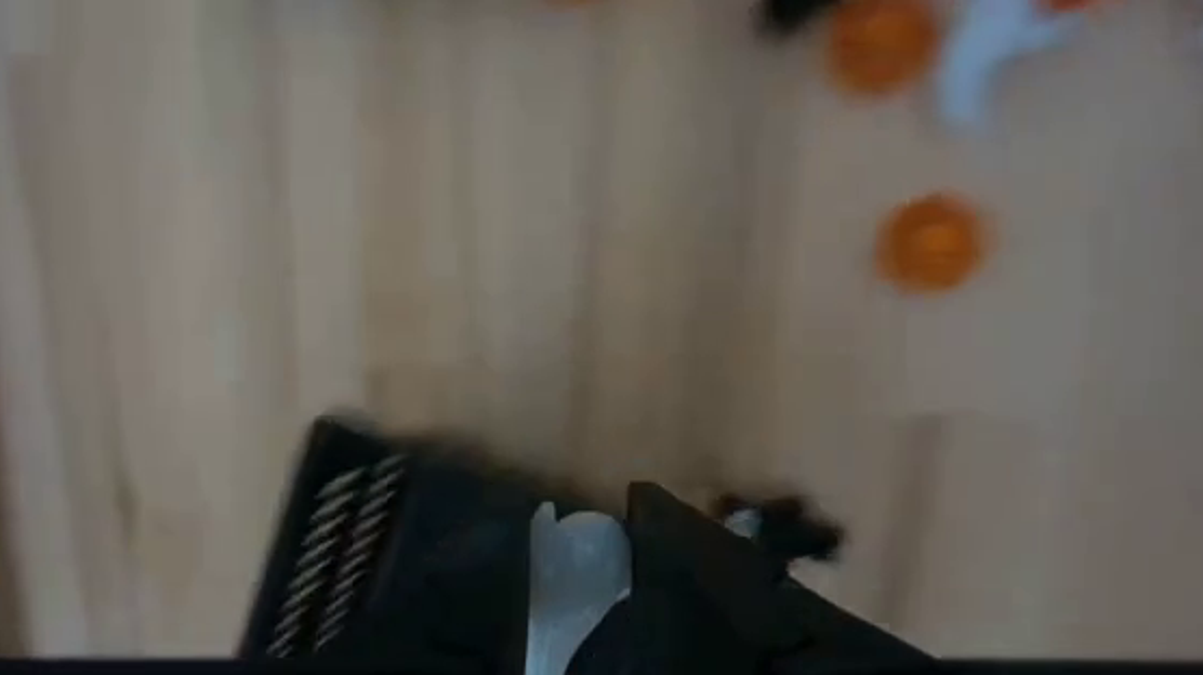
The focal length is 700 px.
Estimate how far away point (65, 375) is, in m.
0.229
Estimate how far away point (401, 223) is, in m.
0.198
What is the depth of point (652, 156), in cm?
18.2
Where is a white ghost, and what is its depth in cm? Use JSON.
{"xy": [580, 548], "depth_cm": 9.9}
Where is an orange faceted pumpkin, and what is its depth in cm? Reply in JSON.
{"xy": [883, 42], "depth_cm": 16.1}
